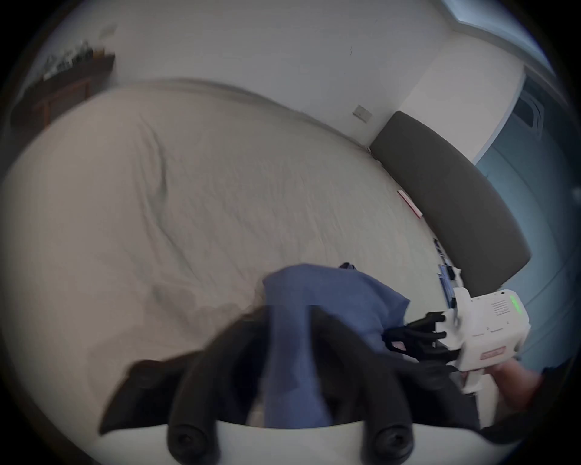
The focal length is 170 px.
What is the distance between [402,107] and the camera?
104.0cm

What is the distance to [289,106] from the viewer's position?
1.020 meters

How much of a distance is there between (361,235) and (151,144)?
48.7 centimetres

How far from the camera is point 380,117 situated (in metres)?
1.152

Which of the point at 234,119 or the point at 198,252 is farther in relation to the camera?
the point at 234,119

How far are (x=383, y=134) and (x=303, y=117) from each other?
0.783 m

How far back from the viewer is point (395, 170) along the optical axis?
1109mm

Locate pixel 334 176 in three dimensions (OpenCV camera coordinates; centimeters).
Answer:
(13.4, -17.3, 50.0)

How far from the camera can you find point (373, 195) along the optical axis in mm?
583

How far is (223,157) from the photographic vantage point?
12.22 inches

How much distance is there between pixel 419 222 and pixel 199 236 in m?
0.969

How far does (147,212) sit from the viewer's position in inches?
6.60

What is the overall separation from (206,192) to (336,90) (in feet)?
4.294

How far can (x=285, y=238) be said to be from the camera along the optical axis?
0.253 meters

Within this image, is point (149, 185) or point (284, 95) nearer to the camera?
point (149, 185)

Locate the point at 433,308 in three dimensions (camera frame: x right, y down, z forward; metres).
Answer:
(0.410, 0.216, 0.349)

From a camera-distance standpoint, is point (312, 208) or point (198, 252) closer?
point (198, 252)

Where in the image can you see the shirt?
[329,298]

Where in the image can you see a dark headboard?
(445, 195)
